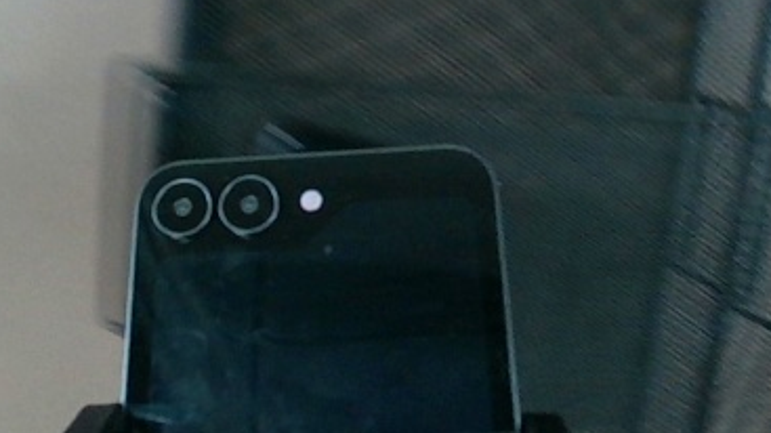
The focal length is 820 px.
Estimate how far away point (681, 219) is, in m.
0.42
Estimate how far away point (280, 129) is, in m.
0.27
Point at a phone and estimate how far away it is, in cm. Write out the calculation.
Position in the image: (320, 396)
Opposite edges: (124, 396), (510, 374)
Size in pixels = √((510 − 124)² + (396 − 374)²) = 387 px
Physical size ≈ 7.2 cm
Distance from the camera = focal length × physical size / size in pixels = 820 × 7.2 / 387 = 15.3 cm
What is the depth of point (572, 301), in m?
0.42
